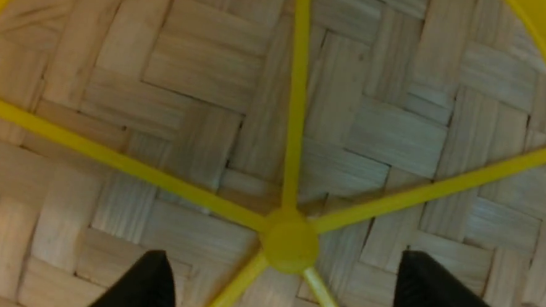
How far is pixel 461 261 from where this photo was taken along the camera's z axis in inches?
6.43

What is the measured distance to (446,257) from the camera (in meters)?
0.16

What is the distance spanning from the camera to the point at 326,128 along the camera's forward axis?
0.511 ft

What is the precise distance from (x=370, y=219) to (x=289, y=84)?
4.4 cm

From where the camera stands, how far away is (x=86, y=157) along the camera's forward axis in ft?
0.49

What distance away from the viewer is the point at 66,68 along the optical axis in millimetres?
150

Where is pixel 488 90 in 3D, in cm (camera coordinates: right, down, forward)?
(6.3, -1.8, 16.3)

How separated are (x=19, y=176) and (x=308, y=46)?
0.282 ft

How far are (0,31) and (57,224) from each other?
0.177 feet

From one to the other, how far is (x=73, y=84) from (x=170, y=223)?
0.149ft

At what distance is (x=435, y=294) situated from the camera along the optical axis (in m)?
0.10

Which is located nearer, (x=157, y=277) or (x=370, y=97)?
(x=157, y=277)

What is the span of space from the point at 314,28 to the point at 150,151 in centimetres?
5.7

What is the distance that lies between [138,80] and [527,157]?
114 millimetres

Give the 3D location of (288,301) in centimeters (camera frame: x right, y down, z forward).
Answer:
(0.4, 4.2, 15.9)

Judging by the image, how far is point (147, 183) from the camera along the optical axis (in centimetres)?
15.1

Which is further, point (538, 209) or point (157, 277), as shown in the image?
point (538, 209)

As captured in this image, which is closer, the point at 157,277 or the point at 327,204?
the point at 157,277

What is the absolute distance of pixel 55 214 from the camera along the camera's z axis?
0.498 ft

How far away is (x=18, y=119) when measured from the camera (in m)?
0.15

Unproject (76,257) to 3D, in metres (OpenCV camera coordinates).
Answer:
(-0.054, 0.029, 0.153)
